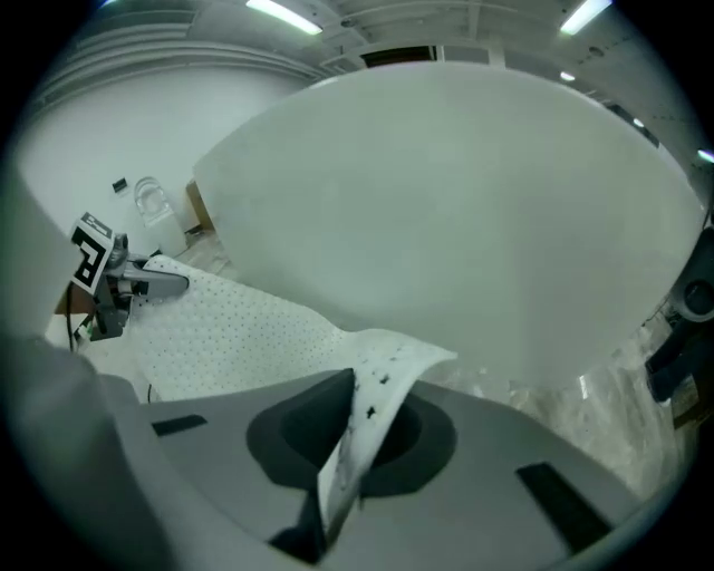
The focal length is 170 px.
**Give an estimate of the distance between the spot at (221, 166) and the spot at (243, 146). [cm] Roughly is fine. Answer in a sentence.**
The 3D distance between the spot at (221, 166) and the spot at (243, 146) comes to 16 centimetres.

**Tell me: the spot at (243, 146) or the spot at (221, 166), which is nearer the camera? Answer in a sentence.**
Of the spot at (243, 146) and the spot at (221, 166), the camera is closer to the spot at (243, 146).

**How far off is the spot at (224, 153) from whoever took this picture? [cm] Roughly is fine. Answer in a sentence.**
Along the camera's viewing axis, the spot at (224, 153) is 33 centimetres out.

